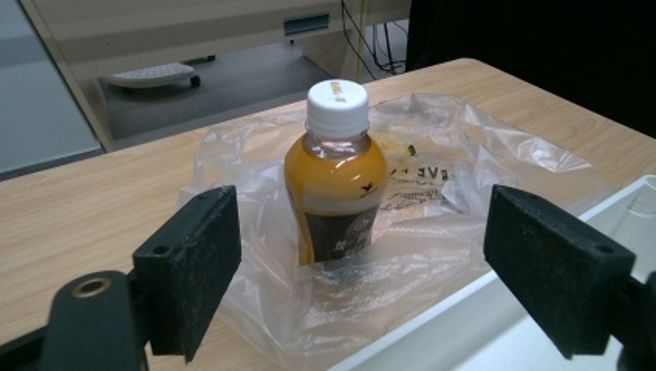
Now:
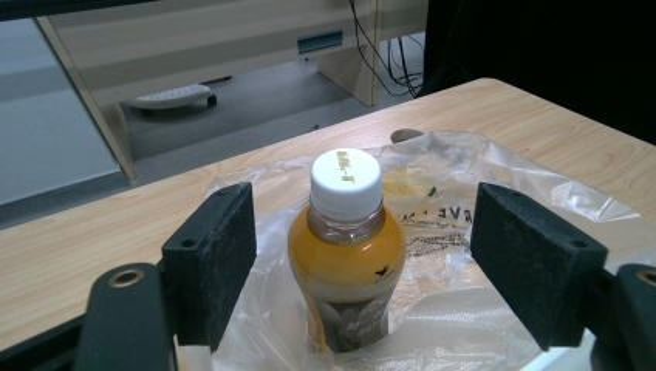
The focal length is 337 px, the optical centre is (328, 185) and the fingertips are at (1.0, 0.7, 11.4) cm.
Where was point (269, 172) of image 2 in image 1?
[262, 126]
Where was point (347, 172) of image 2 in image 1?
[339, 95]
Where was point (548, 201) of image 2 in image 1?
[514, 155]
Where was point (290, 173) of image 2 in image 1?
[282, 128]
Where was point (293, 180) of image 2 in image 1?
[285, 135]
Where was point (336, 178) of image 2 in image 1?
[331, 99]
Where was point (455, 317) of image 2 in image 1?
[429, 230]
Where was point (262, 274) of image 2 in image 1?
[258, 204]
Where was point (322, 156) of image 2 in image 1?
[317, 86]
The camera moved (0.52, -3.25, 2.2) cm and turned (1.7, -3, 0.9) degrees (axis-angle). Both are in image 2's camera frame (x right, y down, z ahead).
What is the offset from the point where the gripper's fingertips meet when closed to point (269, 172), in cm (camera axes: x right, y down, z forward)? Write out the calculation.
In image 1: (262, 126)
Lens distortion: small
Without the rotation = (262, 126) rotated by (-1.7, 3, -0.9) degrees = (280, 138)
Shift in y = 138 - 172 = -34 px
Pixels from centre = 138 - 185 = -47 px
Depth = (focal length * move down - pixels from centre * move ahead) / shift = (337 * (-3.25) - (-47) * 2.2) / (-34) = (-1095.25 - (-103.4)) / (-34) = -991.85 / (-34) = 29.2 cm
Right of the camera = (x - centre x) * depth / focal length = (269 - 328) * 29.2 / 337 = -5.1 cm
Down from the camera = (y - centre y) * depth / focal length = (172 - 185) * 29.2 / 337 = -1.1 cm
Offset = (right, down, depth) - fingertips = (-5.1, -1.1, 29.2) - (1.0, 0.7, 11.4) = (-6.1, -1.8, 17.8) cm
If I closed now, would that point be between the fingertips? no
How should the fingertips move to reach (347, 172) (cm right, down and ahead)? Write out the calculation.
In image 1: (339, 95)
Lens distortion: small
Without the rotation = (339, 95) rotated by (-1.7, 3, -0.9) degrees = (355, 105)
Shift in y = 105 - 172 = -67 px
Pixels from centre = 105 - 185 = -80 px
Depth = (focal length * move down - pixels from centre * move ahead) / shift = (337 * (-3.25) - (-80) * 2.2) / (-67) = (-1095.25 - (-176)) / (-67) = -919.25 / (-67) = 13.7 cm
Right of the camera = (x - centre x) * depth / focal length = (347 - 328) * 13.7 / 337 = 0.8 cm
Down from the camera = (y - centre y) * depth / focal length = (172 - 185) * 13.7 / 337 = -0.5 cm
Offset = (right, down, depth) - fingertips = (0.8, -0.5, 13.7) - (1.0, 0.7, 11.4) = (-0.2, -1.2, 2.3) cm
If I closed now, would that point be between the fingertips? no
